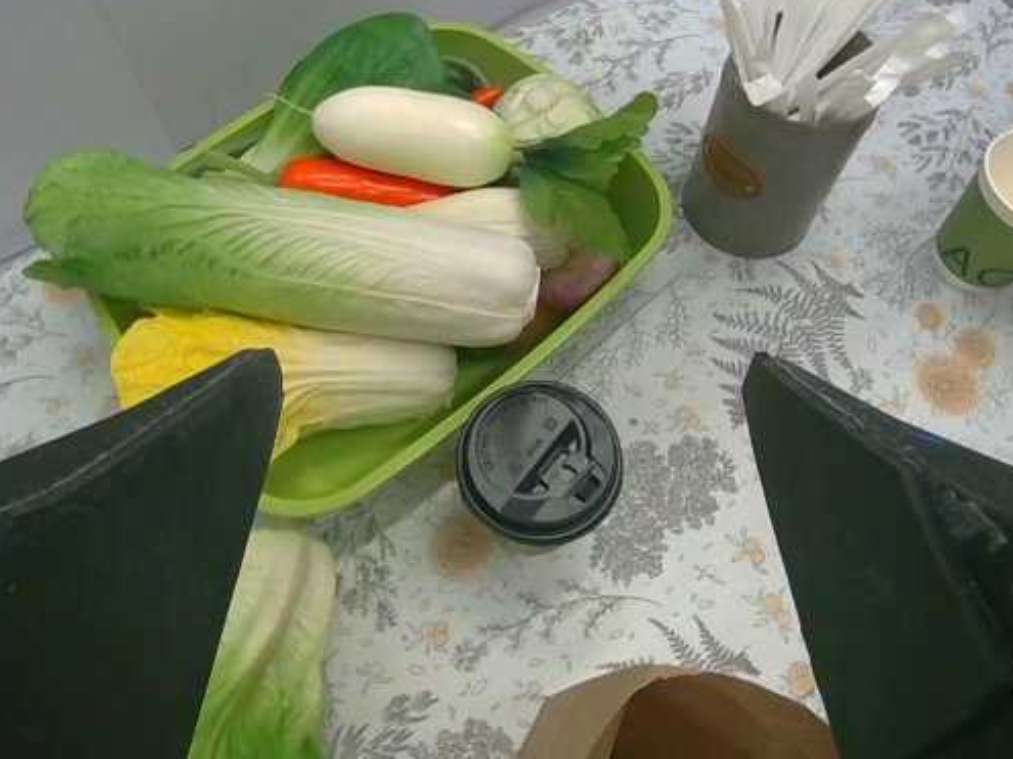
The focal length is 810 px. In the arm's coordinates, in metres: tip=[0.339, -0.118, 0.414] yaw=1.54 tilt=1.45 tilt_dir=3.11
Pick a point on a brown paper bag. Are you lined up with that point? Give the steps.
Brown paper bag: pixel (674, 698)
Spot straight below the gripper: (493, 658)
Error right in the image ≈ 0.047 m
Error up in the image ≈ -0.045 m
Image right, in the arm's axes = (cos(yaw), sin(yaw)) = (cos(1.54), sin(1.54)) = (0.031, 1.000)
Image up, in the arm's axes = (-sin(yaw), cos(yaw)) = (-1.000, 0.031)
Move = error right · image right + error up · image up = 0.047 · (0.031, 1.000) + (-0.045) · (-1.000, 0.031) = (0.046, 0.046) m
Target = tip + move = (0.339, -0.118) + (0.046, 0.046) = (0.385, -0.072) m
Length of the move = √(0.046² + 0.046²) = 0.065 m
Lined up (within 0.02 m)? 0.065 ≥ 0.02, so no
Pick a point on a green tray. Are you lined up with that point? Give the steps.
Green tray: pixel (338, 467)
Spot straight below the gripper: (493, 658)
Error right in the image ≈ -0.104 m
Error up in the image ≈ 0.111 m
Image right, in the arm's axes = (cos(yaw), sin(yaw)) = (cos(1.54), sin(1.54)) = (0.031, 1.000)
Image up, in the arm's axes = (-sin(yaw), cos(yaw)) = (-1.000, 0.031)
Move = error right · image right + error up · image up = -0.104 · (0.031, 1.000) + 0.111 · (-1.000, 0.031) = (-0.114, -0.101) m
Target = tip + move = (0.339, -0.118) + (-0.114, -0.101) = (0.225, -0.219) m
Length of the move = √((-0.114)² + (-0.101)²) = 0.152 m
Lined up (within 0.02 m)? 0.152 ≥ 0.02, so no
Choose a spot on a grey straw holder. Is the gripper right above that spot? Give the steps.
Grey straw holder: pixel (766, 170)
Spot straight below the gripper: (493, 658)
Error right in the image ≈ 0.174 m
Error up in the image ≈ 0.289 m
Image right, in the arm's axes = (cos(yaw), sin(yaw)) = (cos(1.54), sin(1.54)) = (0.031, 1.000)
Image up, in the arm's axes = (-sin(yaw), cos(yaw)) = (-1.000, 0.031)
Move = error right · image right + error up · image up = 0.174 · (0.031, 1.000) + 0.289 · (-1.000, 0.031) = (-0.284, 0.183) m
Target = tip + move = (0.339, -0.118) + (-0.284, 0.183) = (0.055, 0.065) m
Length of the move = √((-0.284)² + 0.183²) = 0.338 m
Lined up (within 0.02 m)? 0.338 ≥ 0.02, so no
